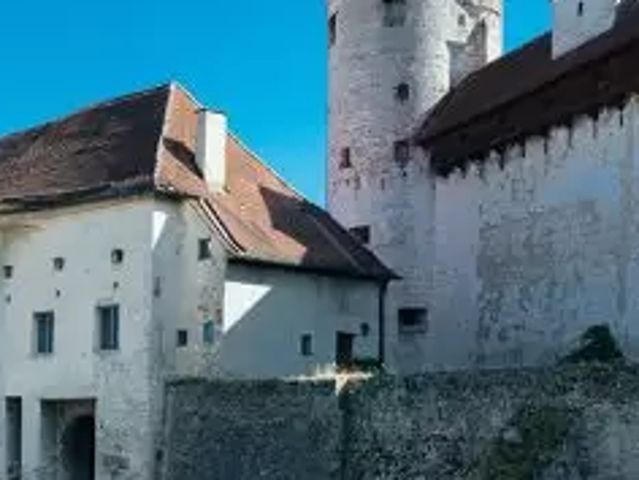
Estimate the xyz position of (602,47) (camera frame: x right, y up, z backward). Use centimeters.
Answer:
(571, 389, -2680)

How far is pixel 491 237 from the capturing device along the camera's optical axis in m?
29.2

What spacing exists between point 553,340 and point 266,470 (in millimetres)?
8584

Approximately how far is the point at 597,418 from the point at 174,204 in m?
10.5

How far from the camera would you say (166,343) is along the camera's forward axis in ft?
77.4

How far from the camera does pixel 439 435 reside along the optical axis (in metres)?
18.5

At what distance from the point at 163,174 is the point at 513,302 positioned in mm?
8929

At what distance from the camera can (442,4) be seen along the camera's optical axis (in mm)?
31843

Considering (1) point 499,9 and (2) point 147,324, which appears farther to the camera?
(1) point 499,9

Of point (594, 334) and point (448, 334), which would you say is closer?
point (594, 334)

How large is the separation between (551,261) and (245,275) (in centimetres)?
699

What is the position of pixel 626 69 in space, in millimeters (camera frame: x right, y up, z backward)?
(6068, 3358, -26226)

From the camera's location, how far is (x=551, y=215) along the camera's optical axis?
27599 mm

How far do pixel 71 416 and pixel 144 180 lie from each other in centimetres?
558

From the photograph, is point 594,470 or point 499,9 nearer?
point 594,470

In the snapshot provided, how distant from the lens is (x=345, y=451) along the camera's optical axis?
20.2 metres

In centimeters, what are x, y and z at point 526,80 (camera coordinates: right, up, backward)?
(457, 354, -2902)

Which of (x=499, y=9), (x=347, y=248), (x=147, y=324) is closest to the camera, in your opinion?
(x=147, y=324)

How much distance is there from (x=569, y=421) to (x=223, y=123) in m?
11.9

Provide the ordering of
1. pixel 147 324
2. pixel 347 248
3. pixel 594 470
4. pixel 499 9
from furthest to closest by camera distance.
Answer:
pixel 499 9
pixel 347 248
pixel 147 324
pixel 594 470

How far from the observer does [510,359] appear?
2833cm

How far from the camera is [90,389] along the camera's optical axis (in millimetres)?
24177

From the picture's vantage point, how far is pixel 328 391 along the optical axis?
20695 millimetres
